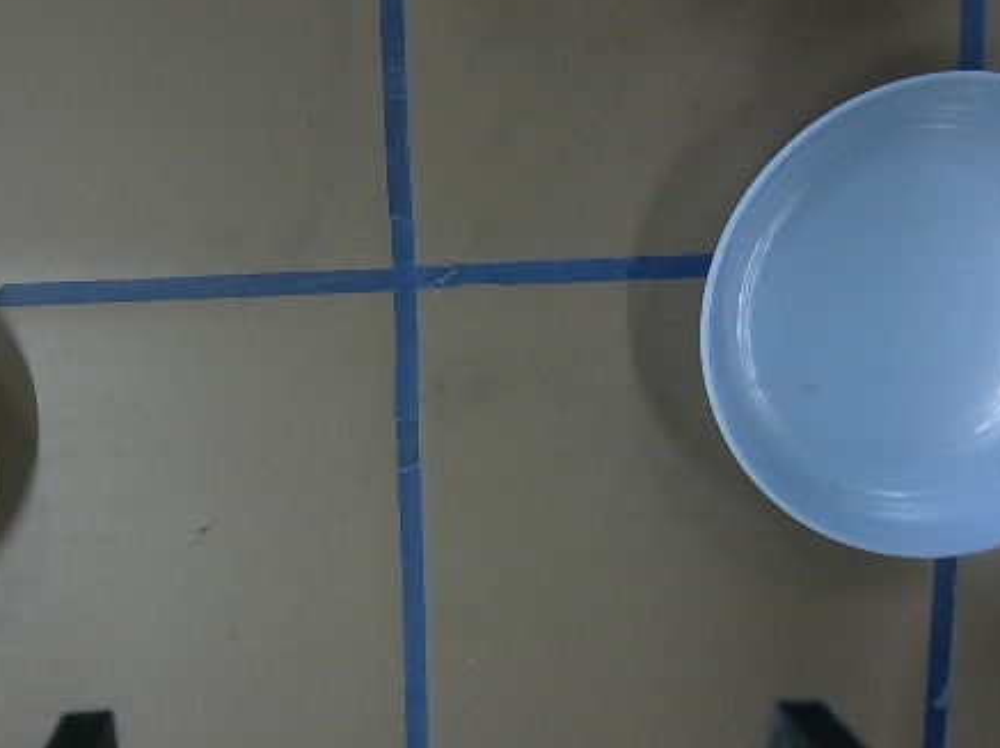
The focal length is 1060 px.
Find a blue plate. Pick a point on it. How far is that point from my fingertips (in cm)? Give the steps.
Where the fingertips would meet: at (435, 730), depth: about 16.0 cm
Blue plate: at (893, 353), depth: about 45.8 cm
Forward = object depth - fingertip depth = 45.8 - 16.0 = 29.8 cm
Right of the fingertips: about 21.9 cm
Down from the fingertips: about -5.5 cm
Total distance = sqrt(forward^2 + right^2 + down^2) = sqrt(29.8^2 + 21.9^2 + (-5.5)^2) = 37.4 cm
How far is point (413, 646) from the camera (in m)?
0.488
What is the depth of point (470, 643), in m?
0.487
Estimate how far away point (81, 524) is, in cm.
48.3
